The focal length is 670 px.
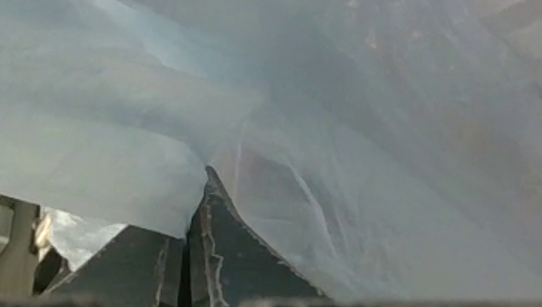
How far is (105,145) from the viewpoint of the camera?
0.114 meters

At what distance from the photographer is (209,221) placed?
0.347 feet

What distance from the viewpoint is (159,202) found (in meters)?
0.111

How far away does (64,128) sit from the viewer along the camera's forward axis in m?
0.112

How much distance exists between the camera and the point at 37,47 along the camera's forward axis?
11.1cm

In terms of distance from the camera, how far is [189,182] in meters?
0.119

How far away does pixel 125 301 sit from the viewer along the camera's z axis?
0.075 m

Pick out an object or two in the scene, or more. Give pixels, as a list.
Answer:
- bag [162,40]
